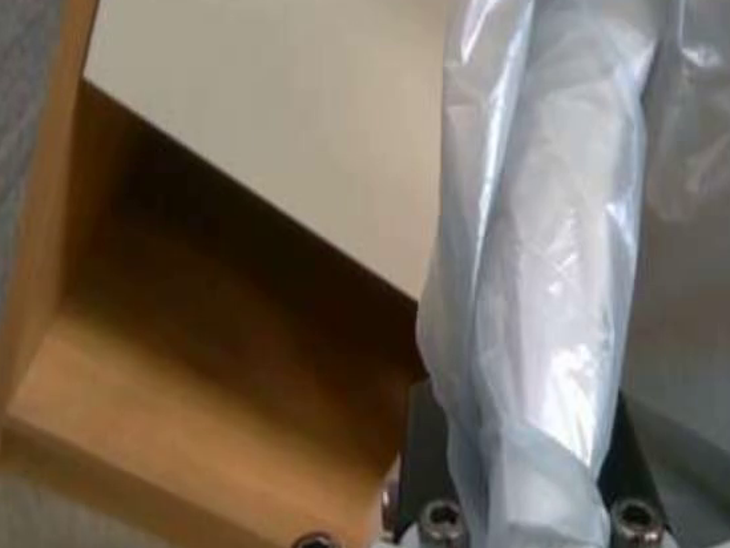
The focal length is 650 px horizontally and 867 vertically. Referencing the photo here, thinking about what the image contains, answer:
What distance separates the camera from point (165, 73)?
0.311 metres

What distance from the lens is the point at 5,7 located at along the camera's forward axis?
29.82 inches

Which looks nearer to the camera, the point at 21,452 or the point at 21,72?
the point at 21,452

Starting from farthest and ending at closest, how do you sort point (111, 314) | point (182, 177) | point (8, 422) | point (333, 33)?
point (182, 177), point (111, 314), point (8, 422), point (333, 33)

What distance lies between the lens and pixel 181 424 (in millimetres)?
498

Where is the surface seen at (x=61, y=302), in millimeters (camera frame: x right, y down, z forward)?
(-219, 17, 505)

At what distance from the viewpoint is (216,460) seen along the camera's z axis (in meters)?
0.496

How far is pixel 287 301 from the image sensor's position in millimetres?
632

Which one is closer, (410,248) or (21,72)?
(410,248)

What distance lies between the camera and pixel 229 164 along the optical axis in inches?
12.96

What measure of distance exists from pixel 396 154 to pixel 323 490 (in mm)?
281

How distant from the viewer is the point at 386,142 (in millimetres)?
315

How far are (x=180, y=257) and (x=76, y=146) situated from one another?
232 millimetres

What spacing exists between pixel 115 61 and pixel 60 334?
231mm

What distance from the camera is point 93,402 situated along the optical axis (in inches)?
18.66

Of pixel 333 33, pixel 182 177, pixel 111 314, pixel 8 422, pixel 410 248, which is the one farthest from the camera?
pixel 182 177

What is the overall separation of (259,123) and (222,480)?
0.810 feet

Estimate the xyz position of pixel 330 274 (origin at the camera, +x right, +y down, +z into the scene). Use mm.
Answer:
(-33, 2, 692)

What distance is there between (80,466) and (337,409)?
21.0 centimetres

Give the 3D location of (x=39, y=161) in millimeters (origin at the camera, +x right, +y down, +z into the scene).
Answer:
(-158, -40, 344)

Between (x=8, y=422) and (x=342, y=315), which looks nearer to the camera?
(x=8, y=422)

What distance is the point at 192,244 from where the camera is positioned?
60.7cm

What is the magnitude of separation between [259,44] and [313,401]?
0.322 m
